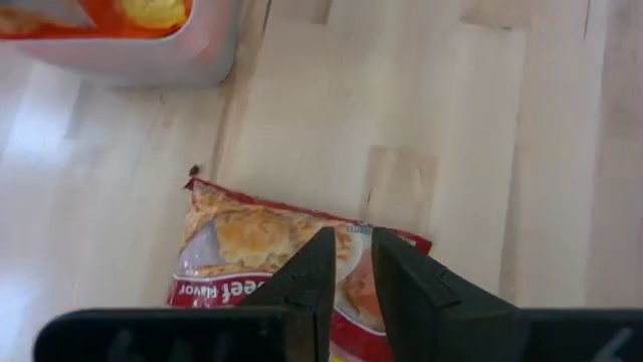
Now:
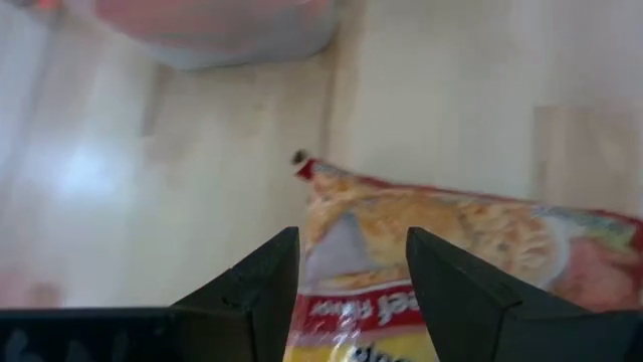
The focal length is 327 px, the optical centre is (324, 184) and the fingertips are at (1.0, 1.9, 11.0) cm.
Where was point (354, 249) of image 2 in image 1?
[212, 249]
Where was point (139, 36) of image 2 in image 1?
[57, 66]
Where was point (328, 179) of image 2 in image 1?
[201, 195]
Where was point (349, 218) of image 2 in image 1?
[210, 226]
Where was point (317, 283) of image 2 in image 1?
[186, 271]
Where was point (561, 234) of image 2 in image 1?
[361, 246]
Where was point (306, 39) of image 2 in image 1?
[206, 76]
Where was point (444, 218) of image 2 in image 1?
[279, 231]
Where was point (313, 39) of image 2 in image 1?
[212, 75]
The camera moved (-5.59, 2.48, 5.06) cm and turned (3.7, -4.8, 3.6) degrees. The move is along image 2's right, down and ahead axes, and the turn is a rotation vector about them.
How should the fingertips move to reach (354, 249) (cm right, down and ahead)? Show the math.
Same point in image 1: (212, 249)
Lens distortion: small
With the camera's turn undone = (212, 249) rotated by (-3.7, 4.8, -3.6) degrees = (245, 275)
Parallax in x = 245 - 354 = -109 px
Pixels from centre = 245 - 324 = -79 px
Depth = (focal length * move right - pixels from centre * move ahead) / parallax = (327 * (-5.59) - (-79) * 5.06) / (-109) = (-1827.93 - (-399.74)) / (-109) = -1428.19 / (-109) = 13.1 cm
Right of the camera = (x - centre x) * depth / focal length = (354 - 324) * 13.1 / 327 = 1.2 cm
Down from the camera = (y - centre y) * depth / focal length = (249 - 184) * 13.1 / 327 = 2.6 cm
Offset = (right, down, depth) - fingertips = (1.2, 2.6, 13.1) - (1.0, 1.9, 11.0) = (0.2, 0.7, 2.1) cm
If I closed now, would that point be between the fingertips? no
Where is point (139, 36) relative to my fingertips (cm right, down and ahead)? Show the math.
Same point in image 1: (57, 66)
Lens distortion: small
With the camera's turn undone = (57, 66) rotated by (-3.7, 4.8, -3.6) degrees = (99, 110)
Parallax in y = 110 - 36 = 74 px
Pixels from centre = 110 - 184 = -74 px
Depth = (focal length * move down - pixels from centre * move ahead) / parallax = (327 * 2.48 - (-74) * 5.06) / 74 = (810.96 - (-374.44)) / 74 = 1185.4 / 74 = 16.0 cm
Right of the camera = (x - centre x) * depth / focal length = (139 - 324) * 16.0 / 327 = -9.1 cm
Down from the camera = (y - centre y) * depth / focal length = (36 - 184) * 16.0 / 327 = -7.2 cm
Offset = (right, down, depth) - fingertips = (-9.1, -7.2, 16.0) - (1.0, 1.9, 11.0) = (-10.1, -9.1, 5.0) cm
If I closed now, would that point be between the fingertips? no
